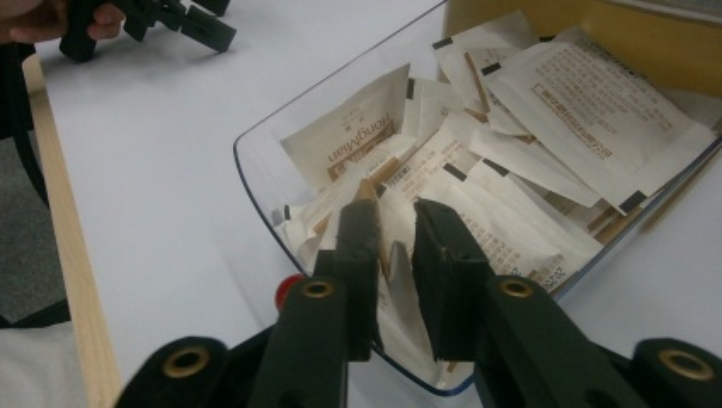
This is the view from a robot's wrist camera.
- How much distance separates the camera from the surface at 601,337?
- I'd say 0.149 metres.
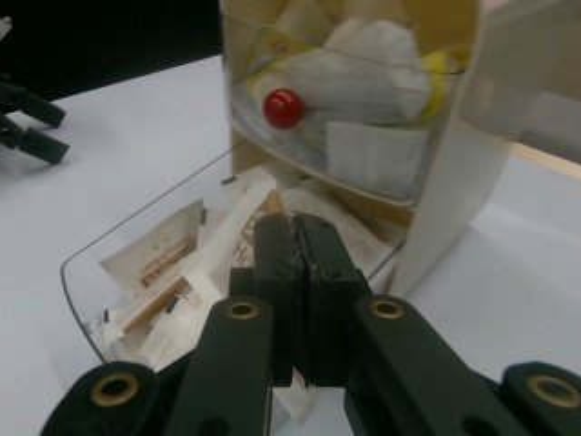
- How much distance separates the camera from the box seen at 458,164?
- I'd say 0.192 metres.
